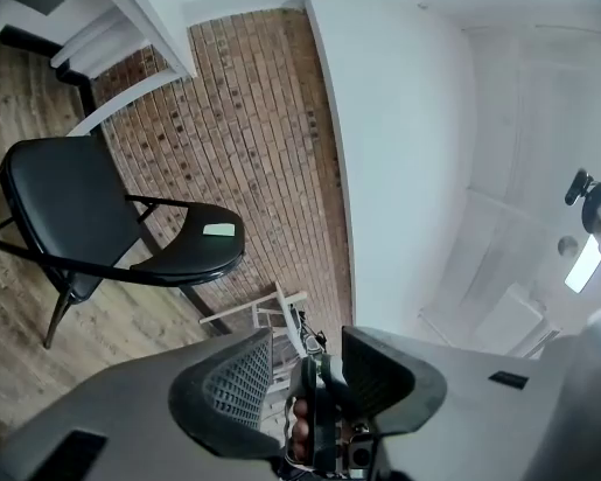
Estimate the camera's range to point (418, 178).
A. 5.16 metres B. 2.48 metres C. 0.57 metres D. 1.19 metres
D
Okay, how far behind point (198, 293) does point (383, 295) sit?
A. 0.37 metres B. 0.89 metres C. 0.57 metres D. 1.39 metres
C
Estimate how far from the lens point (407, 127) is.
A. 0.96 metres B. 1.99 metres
A
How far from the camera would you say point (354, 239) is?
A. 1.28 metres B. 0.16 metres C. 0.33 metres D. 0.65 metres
A
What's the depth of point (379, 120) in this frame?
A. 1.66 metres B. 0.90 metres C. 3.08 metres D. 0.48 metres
B
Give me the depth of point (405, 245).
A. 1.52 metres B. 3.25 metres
A
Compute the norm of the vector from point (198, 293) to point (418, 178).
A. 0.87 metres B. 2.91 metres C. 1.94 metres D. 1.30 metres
C
